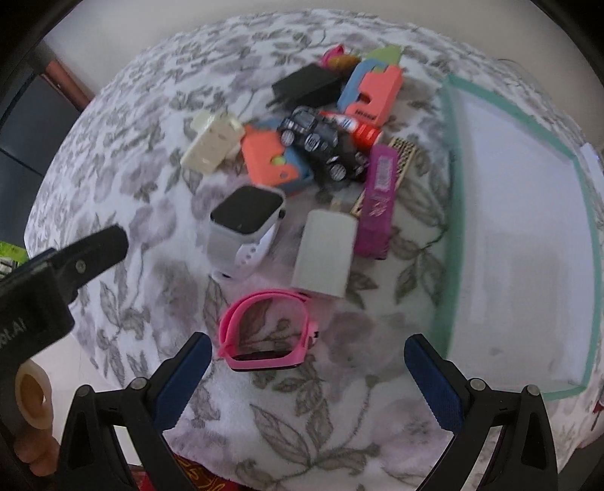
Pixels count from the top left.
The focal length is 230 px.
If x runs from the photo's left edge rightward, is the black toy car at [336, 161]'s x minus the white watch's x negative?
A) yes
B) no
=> B
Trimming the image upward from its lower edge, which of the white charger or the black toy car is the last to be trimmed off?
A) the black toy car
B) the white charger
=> A
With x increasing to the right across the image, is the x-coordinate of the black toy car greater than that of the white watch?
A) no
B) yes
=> B
